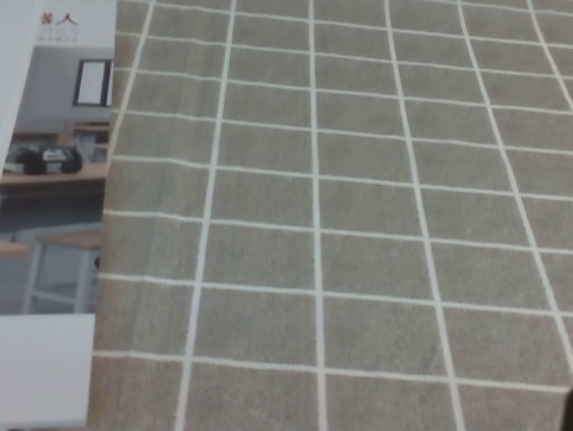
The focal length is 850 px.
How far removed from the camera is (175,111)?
1.404 ft

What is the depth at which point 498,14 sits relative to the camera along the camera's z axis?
554 mm

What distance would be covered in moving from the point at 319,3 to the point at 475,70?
11.0cm

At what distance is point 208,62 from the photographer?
46.8 cm

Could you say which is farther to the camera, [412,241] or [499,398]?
[412,241]

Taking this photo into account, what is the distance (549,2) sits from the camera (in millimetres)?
577

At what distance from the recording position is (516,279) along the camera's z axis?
36.3 cm

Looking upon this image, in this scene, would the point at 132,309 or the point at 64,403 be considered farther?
the point at 132,309

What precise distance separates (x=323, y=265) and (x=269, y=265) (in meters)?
0.023

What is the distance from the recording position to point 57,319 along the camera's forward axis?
11.85 inches

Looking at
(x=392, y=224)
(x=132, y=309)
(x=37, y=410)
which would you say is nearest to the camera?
(x=37, y=410)

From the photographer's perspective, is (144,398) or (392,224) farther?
(392,224)

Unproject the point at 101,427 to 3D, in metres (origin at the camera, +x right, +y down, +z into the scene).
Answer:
(-0.061, 0.070, 0.281)

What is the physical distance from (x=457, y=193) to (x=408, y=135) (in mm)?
49

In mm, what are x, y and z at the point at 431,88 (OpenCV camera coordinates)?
(81, -71, 475)

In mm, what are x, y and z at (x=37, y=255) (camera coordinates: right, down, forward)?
(-95, 15, 324)

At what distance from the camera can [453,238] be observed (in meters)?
0.379

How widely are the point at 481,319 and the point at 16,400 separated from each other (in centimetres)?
18.0

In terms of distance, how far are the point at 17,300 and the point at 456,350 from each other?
16.5 cm

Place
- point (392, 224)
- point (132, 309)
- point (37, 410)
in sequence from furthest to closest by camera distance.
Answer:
point (392, 224) → point (132, 309) → point (37, 410)

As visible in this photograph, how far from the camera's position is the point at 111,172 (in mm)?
383

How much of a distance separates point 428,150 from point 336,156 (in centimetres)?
4.9

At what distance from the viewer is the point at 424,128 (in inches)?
17.47
